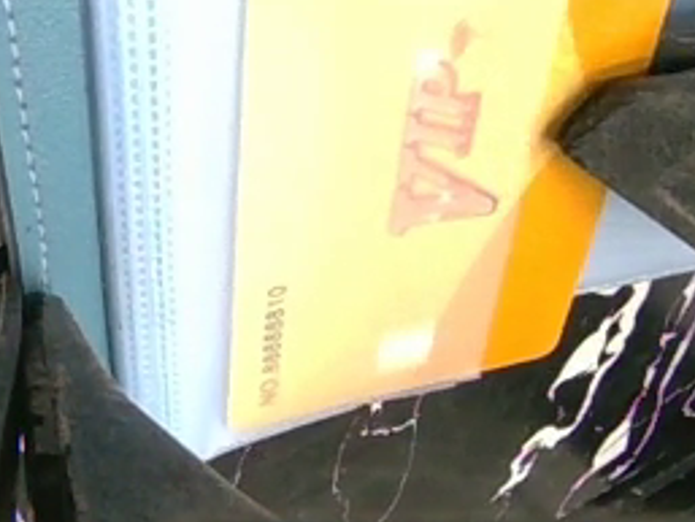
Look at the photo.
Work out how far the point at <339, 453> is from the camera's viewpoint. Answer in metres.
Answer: It's 0.235 m away.
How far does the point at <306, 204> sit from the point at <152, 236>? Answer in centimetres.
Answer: Around 2.1 cm.
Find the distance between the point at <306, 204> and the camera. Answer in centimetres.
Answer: That's 15.2 cm.
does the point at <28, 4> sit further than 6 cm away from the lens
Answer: yes
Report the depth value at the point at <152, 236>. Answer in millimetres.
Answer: Approximately 142 mm.
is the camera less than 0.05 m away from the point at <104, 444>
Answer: no
